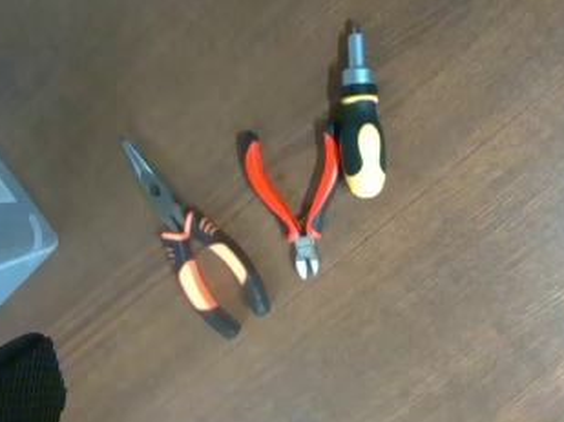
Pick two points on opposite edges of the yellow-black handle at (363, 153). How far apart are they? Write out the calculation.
Actual span ~ 7.6 cm
Edge pixels: (363, 84), (363, 198)
Span in pixels = 198 - 84 = 114 px
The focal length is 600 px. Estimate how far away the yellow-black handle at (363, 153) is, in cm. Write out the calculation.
Distance = focal length * actual span / span in pixels = 600 * 7.6 / 114 = 40.0 cm
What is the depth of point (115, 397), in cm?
45.7
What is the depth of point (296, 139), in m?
0.429
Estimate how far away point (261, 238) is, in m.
0.434
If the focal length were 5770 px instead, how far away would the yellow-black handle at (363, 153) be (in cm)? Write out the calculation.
Distance = focal length * actual span / span in pixels = 5770 * 7.6 / 114 = 384.7 cm
